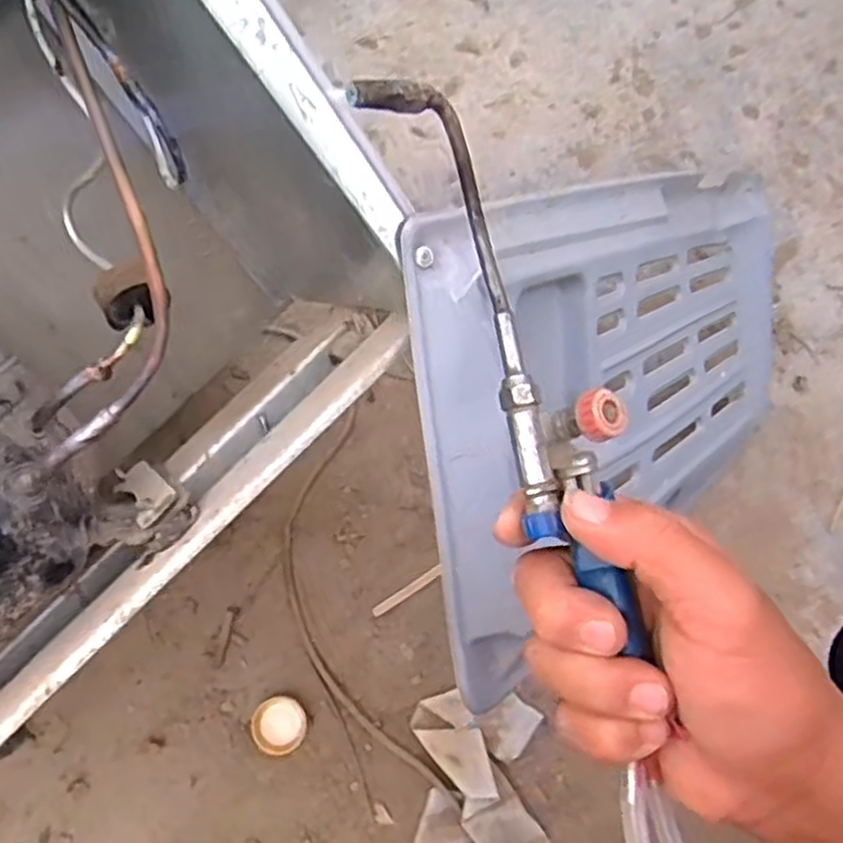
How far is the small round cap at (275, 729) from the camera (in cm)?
72.4
